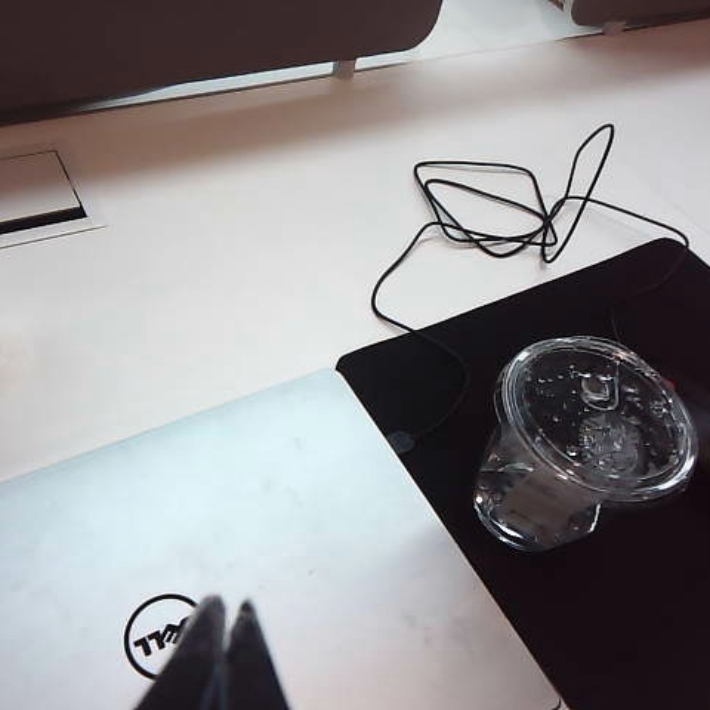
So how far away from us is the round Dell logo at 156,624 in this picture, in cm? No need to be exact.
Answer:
33
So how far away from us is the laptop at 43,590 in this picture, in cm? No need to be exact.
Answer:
34
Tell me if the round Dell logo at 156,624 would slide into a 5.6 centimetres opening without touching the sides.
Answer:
Yes.
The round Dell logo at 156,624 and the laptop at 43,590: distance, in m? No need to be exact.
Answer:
0.06
